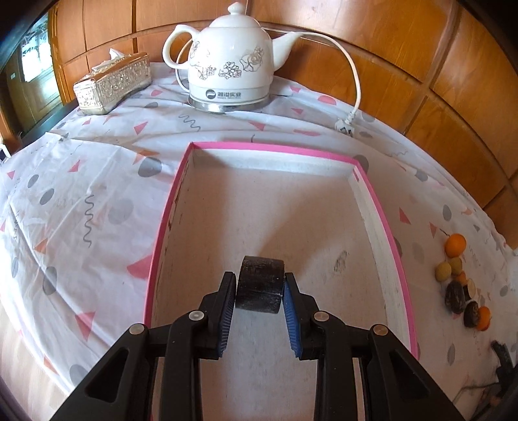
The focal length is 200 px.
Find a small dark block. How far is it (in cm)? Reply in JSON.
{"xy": [261, 275], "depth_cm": 10.8}
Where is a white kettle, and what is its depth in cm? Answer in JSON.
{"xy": [230, 64], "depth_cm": 21.0}
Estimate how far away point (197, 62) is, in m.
0.211
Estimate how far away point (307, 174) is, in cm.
20.9
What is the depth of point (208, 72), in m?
0.219
